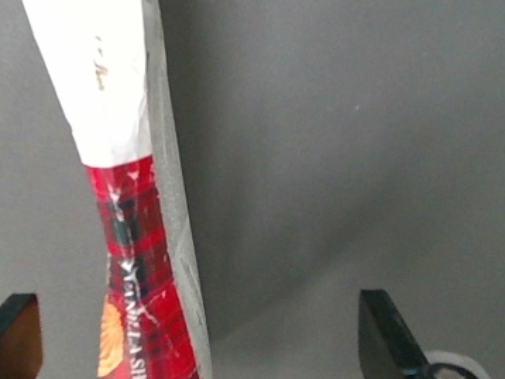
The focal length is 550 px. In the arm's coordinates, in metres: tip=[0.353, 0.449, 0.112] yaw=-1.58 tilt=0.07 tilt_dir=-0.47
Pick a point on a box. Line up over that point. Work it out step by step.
Box: pixel (112, 85)
Going straight down, the gripper lands at: (202, 204)
Error right in the image ≈ -0.022 m
Error up in the image ≈ 0.063 m
Image right, in the arm's axes = (cos(yaw), sin(yaw)) = (cos(-1.58), sin(-1.58)) = (-0.009, -1.000)
Image up, in the arm's axes = (-sin(yaw), cos(yaw)) = (1.000, -0.009)
Move = error right * image right + error up * image up = -0.022 * (-0.009, -1.000) + 0.063 * (1.000, -0.009) = (0.063, 0.021) m
Target = tip + move = (0.353, 0.449) + (0.063, 0.021) = (0.416, 0.470) m
Distance to move = sqrt(0.063^2 + 0.021^2) = 0.066 m
Lined up to begin with (within 0.02 m)? 0.066 >= 0.02, so no
